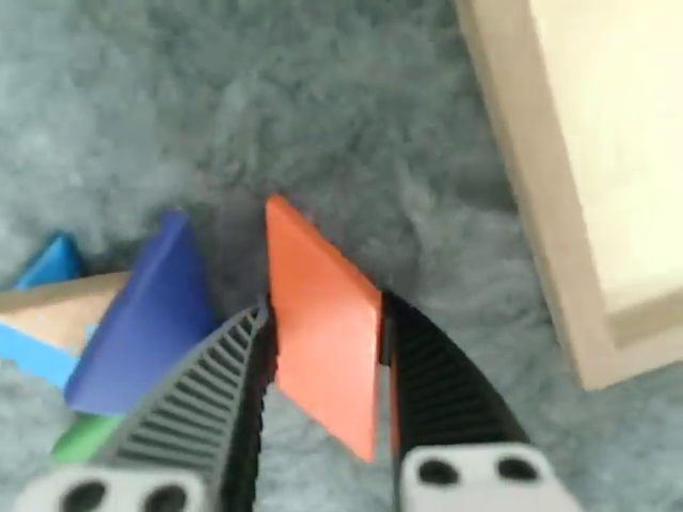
Judge whether the spot at 297,65 lies more than 20 centimeters away from the camera. Write 1 for yes and 0 for no.
0
Give me the depth of the spot at 581,49.
9.0 centimeters
Give me the depth of the spot at 383,278.
11.3 centimeters
I want the depth gap: how far behind the spot at 95,63 is the spot at 664,404?
4.2 centimeters
How far away from the viewer does the spot at 336,89 sit?
9.4 centimeters
Estimate how far the spot at 581,49 lies from the spot at 297,65 in the physical scene.
5.3 centimeters
What depth would a depth sensor at the camera report for the spot at 42,182?
10.1 centimeters
So how far is the spot at 336,89 from the spot at 42,182?
6.4 centimeters
